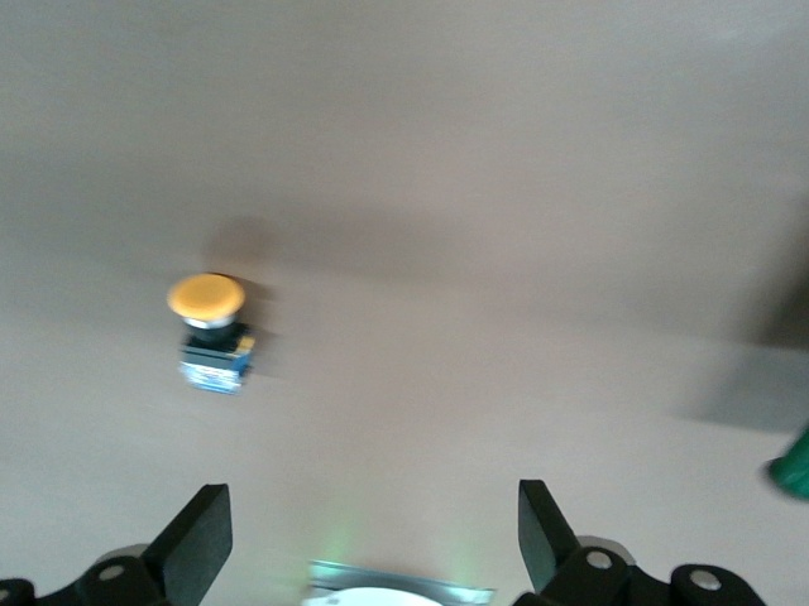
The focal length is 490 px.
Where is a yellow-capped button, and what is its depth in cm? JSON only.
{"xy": [206, 297], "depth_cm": 29.0}
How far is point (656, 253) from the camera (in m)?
0.266
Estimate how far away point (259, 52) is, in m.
0.227
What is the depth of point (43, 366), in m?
0.374
